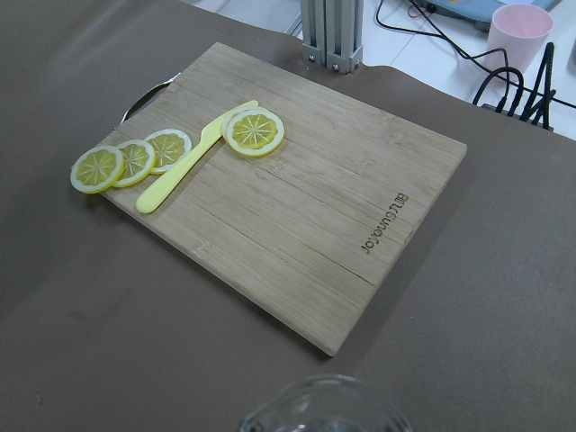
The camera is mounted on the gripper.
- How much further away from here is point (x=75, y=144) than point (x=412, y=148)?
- 7.4 centimetres
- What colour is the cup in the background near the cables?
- The cup is pink.
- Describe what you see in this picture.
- A cutting board with lemon slices and a yellow knife lies on a brown surface, with a metal post, dark cables and a pink cup in the background and the rim of something clear at the bottom edge.
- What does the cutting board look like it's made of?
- It looks like it's made of wood or bamboo.
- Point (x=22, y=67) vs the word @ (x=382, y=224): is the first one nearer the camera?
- no
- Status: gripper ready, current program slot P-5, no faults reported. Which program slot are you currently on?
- Slot P-5.
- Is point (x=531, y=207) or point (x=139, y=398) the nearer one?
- point (x=139, y=398)
